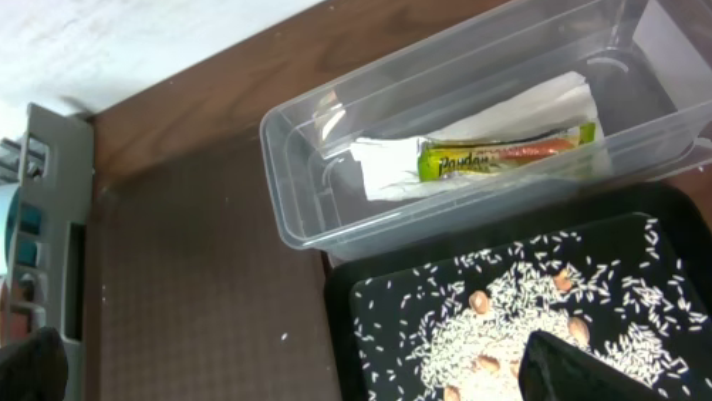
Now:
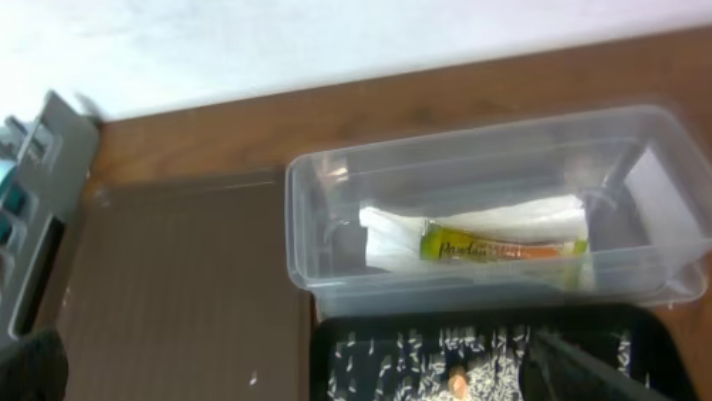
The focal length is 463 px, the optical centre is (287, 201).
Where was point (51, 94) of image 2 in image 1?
[32, 106]
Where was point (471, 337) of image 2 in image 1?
[486, 250]
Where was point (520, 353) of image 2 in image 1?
[539, 257]
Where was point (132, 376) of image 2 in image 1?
[178, 352]
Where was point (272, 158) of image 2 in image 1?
[257, 110]
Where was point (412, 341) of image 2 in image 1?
[428, 267]
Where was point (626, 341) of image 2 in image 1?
[652, 219]
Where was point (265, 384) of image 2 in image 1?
[293, 338]
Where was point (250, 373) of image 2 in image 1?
[278, 330]
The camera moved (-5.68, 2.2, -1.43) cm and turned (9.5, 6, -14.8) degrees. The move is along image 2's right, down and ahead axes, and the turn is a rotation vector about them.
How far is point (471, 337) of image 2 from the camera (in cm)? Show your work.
Match in image 1: (486, 250)
Lens distortion: small
Corrected for the turn = (486, 250) rotated by (-9.5, -6, 14.8) degrees = (409, 370)
Shift in x = 409 - 471 = -62 px
Pixels from centre = 409 - 287 = 122 px
Depth = (focal length * move right - pixels from centre * move ahead) / shift = (463 * (-5.68) - 122 * (-1.43)) / (-62) = (-2629.84 - (-174.46)) / (-62) = -2455.38 / (-62) = 39.6 cm
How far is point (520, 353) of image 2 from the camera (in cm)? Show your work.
Match in image 1: (539, 257)
Lens distortion: small
Corrected for the turn = (539, 257) rotated by (-9.5, -6, 14.8) degrees = (457, 389)
Shift in x = 457 - 520 = -63 px
Pixels from centre = 457 - 287 = 170 px
Depth = (focal length * move right - pixels from centre * move ahead) / shift = (463 * (-5.68) - 170 * (-1.43)) / (-63) = (-2629.84 - (-243.1)) / (-63) = -2386.74 / (-63) = 37.9 cm
